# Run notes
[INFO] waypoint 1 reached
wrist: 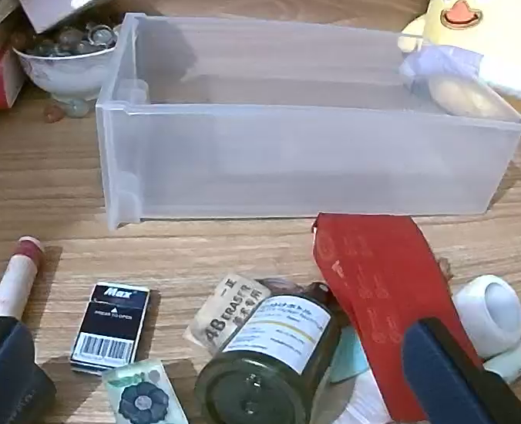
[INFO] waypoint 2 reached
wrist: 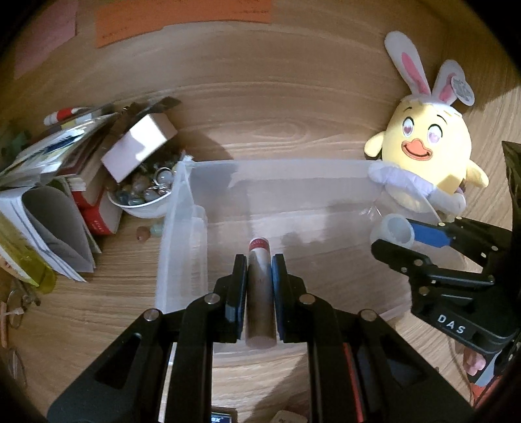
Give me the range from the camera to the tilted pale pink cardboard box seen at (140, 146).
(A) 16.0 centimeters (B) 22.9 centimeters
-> (A)
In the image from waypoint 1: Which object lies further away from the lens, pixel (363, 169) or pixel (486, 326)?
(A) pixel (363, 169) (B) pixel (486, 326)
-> (A)
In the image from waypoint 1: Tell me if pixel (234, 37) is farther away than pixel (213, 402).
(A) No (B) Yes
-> (B)
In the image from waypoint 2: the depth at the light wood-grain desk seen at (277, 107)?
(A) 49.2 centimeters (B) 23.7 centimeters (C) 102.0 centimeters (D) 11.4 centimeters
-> (B)
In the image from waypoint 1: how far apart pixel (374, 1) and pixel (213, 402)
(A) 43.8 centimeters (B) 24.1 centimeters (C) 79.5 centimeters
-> (A)
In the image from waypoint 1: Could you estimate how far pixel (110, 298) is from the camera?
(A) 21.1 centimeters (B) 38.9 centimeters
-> (A)
